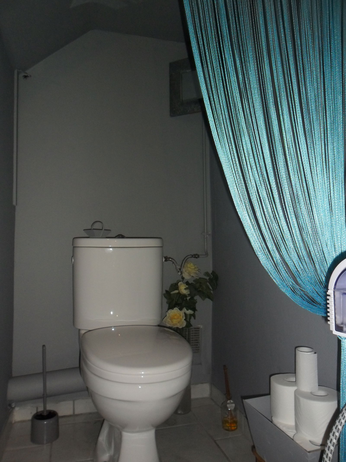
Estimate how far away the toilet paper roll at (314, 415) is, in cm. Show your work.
Edge pixels: (319, 385), (319, 445)
Physical size across the line of sight: about 15.2 cm
Size in pixels = 445 - 385 = 60 px
Focal length: about 360 px
Distance = focal length * physical size / size in pixels = 360 * 15.2 / 60 = 91.2 cm
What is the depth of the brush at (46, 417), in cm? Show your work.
Edge pixels: (45, 345), (44, 444)
Physical size across the line of sight: about 39.9 cm
Size in pixels = sqrt((45 - 44)^2 + (444 - 345)^2) = 99 px
Distance = focal length * physical size / size in pixels = 360 * 39.9 / 99 = 145.1 cm
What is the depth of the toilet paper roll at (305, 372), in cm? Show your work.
Edge pixels: (304, 346), (306, 391)
Physical size across the line of sight: about 11.9 cm
Size in pixels = sqrt((306 - 304)^2 + (391 - 346)^2) = 45 px
Distance = focal length * physical size / size in pixels = 360 * 11.9 / 45 = 95.2 cm
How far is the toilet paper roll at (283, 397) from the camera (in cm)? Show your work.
Edge pixels: (283, 373), (283, 423)
Physical size across the line of sight: about 14.2 cm
Size in pixels = 423 - 373 = 50 px
Distance = focal length * physical size / size in pixels = 360 * 14.2 / 50 = 102.2 cm
